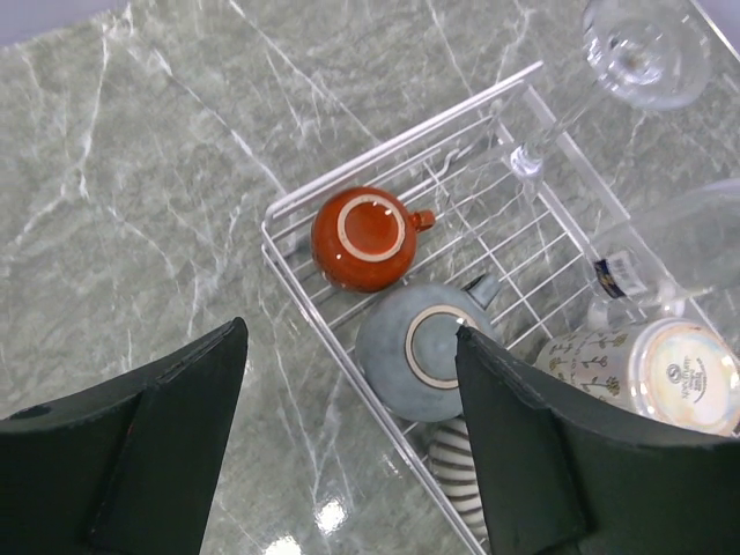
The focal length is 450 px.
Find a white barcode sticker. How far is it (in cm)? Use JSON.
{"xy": [622, 272], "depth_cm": 36.8}
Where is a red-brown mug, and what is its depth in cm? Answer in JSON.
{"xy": [363, 234], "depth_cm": 32.8}
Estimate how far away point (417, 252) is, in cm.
44.7
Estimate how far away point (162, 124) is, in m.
0.421
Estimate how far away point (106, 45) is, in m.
0.427
